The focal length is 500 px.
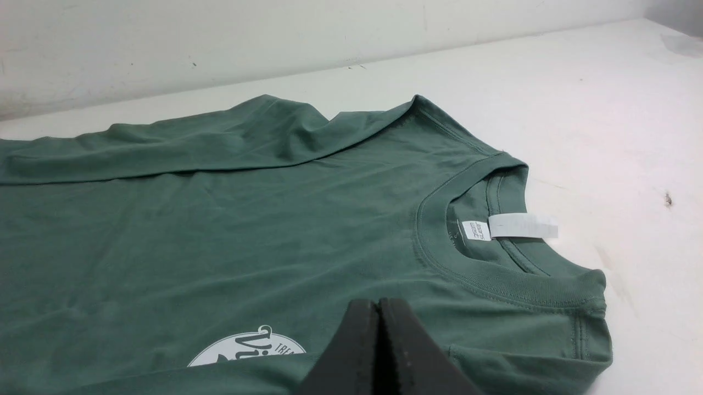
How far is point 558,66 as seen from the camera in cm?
63.4

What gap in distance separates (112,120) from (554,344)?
2.072ft

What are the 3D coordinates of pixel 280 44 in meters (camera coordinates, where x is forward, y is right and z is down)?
(0.736, -0.121, -0.240)

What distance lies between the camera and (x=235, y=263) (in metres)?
0.380

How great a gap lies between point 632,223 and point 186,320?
32.2cm

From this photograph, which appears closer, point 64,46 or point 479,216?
point 479,216

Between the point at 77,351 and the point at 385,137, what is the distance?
0.333 m

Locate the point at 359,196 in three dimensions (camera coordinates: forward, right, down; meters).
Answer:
(0.438, -0.002, -0.009)

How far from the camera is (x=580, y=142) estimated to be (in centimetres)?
46.8

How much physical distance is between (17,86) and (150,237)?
0.499m

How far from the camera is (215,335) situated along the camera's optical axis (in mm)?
322

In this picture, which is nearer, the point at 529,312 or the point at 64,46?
the point at 529,312

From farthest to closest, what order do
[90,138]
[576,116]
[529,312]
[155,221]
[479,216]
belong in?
[90,138] → [576,116] → [155,221] → [479,216] → [529,312]

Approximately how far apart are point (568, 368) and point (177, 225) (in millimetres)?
326

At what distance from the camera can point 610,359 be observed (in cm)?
26.8

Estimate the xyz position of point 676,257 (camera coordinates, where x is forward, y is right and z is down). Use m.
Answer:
(0.331, 0.208, 0.034)

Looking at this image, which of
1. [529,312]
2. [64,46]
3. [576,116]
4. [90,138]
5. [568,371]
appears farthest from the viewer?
[64,46]

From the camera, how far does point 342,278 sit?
352 millimetres

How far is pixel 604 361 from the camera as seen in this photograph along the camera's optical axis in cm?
26.8

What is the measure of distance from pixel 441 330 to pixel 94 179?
0.408 m

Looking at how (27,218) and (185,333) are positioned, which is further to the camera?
(27,218)

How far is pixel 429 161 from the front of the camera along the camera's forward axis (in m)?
0.472

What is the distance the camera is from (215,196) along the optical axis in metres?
0.470
